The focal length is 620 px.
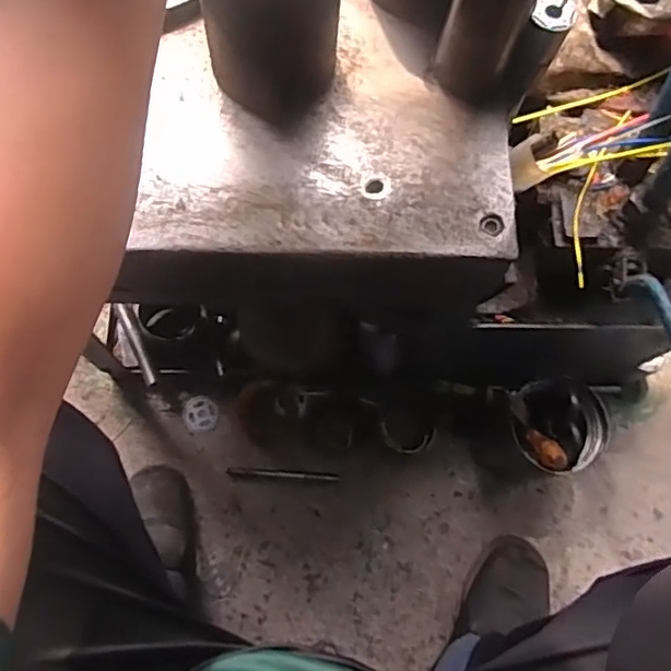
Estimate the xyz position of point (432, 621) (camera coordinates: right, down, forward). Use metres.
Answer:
(0.127, 0.379, 0.845)

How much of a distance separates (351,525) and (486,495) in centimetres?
19.8

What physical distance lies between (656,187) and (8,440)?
0.57 metres

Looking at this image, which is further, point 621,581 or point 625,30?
point 625,30

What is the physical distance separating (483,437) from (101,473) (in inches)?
23.05

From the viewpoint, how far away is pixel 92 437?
0.48 m

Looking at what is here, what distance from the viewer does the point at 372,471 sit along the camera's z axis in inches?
34.59

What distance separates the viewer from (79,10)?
249mm

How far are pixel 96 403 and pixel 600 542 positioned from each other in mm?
740

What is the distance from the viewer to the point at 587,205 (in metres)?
0.64

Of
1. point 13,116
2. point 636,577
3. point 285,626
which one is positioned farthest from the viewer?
point 285,626

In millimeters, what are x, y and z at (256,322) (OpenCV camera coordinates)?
(-111, -18, 862)

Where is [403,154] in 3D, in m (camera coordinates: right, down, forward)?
(0.059, -0.158, 0.542)

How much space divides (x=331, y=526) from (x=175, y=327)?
37.7cm

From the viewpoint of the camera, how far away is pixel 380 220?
0.53 meters

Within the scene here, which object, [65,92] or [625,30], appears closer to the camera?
[65,92]

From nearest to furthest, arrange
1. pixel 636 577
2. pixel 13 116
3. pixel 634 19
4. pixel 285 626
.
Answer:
pixel 13 116
pixel 636 577
pixel 634 19
pixel 285 626

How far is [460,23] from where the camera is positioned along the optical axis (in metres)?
0.51

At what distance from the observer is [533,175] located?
2.113 feet

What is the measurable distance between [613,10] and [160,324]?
28.20 inches

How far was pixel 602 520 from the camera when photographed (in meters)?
0.90

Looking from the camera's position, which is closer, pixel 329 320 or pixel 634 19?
pixel 634 19

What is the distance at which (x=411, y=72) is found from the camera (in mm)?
565
